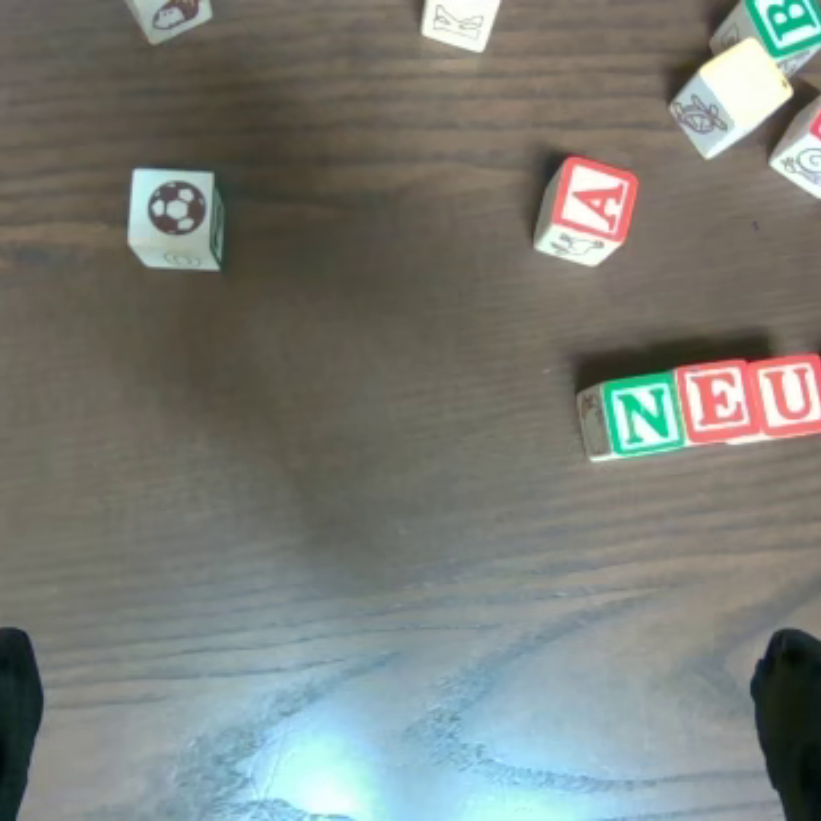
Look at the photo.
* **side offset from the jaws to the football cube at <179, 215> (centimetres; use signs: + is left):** 7.8
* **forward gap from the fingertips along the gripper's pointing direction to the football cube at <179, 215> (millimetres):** 207
